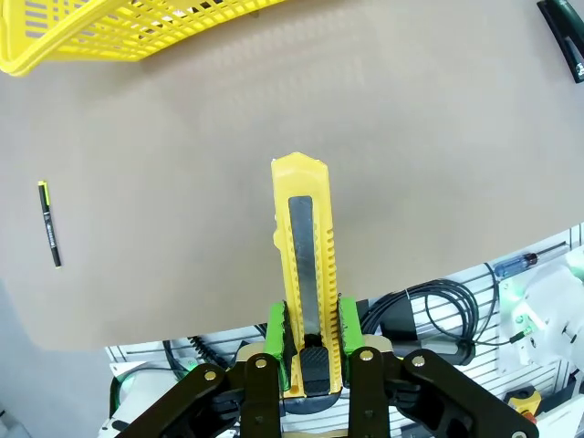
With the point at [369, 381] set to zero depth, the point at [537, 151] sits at 23.2 centimeters.
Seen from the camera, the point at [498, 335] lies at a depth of 51.7 centimeters.
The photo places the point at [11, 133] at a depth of 37.8 centimeters.
